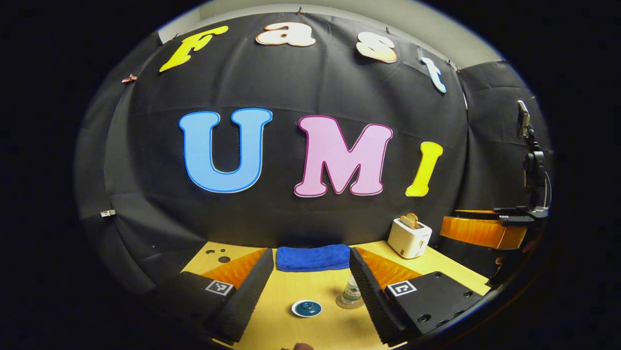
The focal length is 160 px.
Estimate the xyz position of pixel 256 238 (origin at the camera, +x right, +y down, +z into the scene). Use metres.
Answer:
(-0.236, 0.314, 0.635)

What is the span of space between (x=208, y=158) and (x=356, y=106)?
1.778 feet

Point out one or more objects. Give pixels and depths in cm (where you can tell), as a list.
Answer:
- white toaster [409, 238]: 54.6 cm
- small clear water bottle [351, 292]
- teacup [306, 308]
- folded blue towel [313, 258]: 61.5 cm

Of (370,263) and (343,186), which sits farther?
(343,186)

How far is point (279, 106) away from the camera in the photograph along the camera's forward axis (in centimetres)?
47.6

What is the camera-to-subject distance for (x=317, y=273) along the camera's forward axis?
0.527 metres

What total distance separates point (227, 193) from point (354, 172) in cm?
46.1

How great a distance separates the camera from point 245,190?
20.79 inches

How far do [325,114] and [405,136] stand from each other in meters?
0.344

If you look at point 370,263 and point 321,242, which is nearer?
point 370,263

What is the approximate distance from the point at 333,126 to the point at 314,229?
46.0 cm

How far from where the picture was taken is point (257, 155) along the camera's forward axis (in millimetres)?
493

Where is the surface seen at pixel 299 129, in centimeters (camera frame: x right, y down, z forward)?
(-3.4, -16.4, 50.6)

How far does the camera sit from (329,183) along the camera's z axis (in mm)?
572

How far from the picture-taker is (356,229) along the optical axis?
67.3cm

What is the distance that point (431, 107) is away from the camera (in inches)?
21.03

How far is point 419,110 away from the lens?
0.535 m

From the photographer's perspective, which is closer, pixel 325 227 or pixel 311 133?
pixel 311 133
